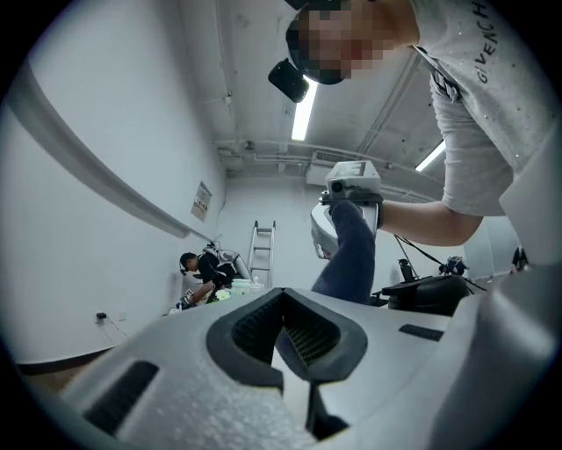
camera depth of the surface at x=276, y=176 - 314.4 centimetres.
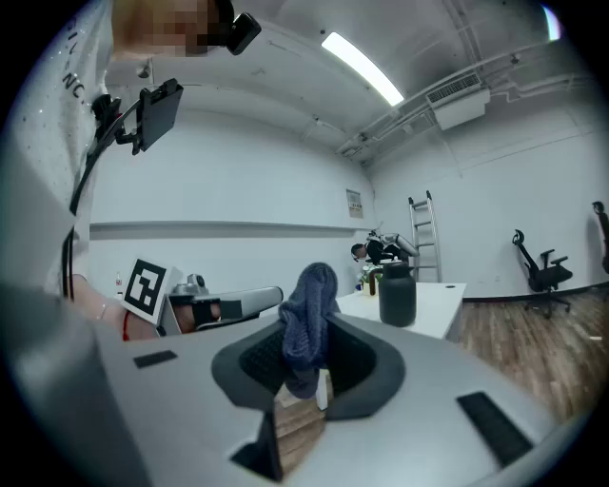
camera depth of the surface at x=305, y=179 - 217.2 centimetres.
